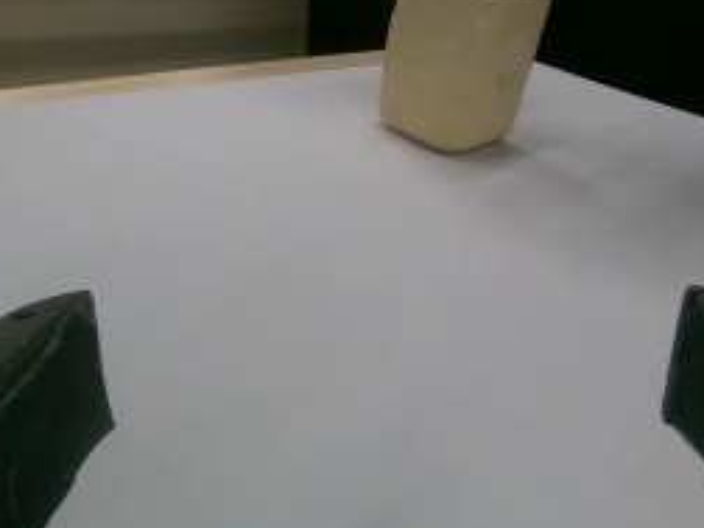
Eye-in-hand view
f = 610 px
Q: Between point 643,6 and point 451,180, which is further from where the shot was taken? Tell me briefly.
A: I'd go with point 643,6.
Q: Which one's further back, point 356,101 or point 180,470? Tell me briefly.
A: Point 356,101.
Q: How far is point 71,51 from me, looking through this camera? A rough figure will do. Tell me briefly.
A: Around 1.44 m.
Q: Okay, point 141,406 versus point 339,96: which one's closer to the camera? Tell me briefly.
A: Going with point 141,406.
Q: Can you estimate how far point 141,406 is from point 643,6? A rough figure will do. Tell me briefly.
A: 0.88 m
